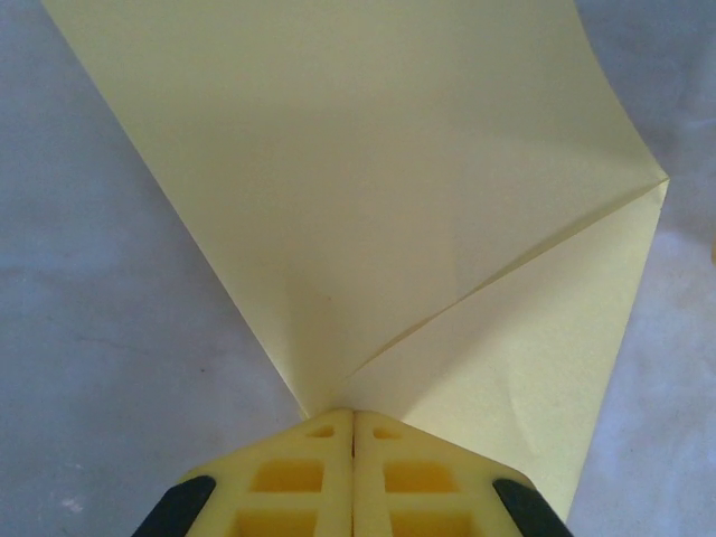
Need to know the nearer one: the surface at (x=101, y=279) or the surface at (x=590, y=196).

surface at (x=101, y=279)

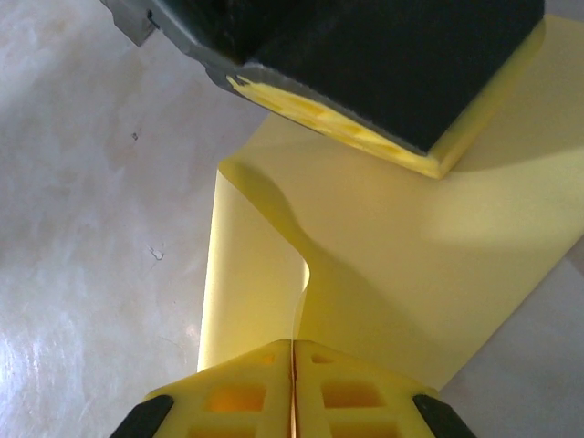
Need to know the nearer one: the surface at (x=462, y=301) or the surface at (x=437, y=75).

surface at (x=437, y=75)

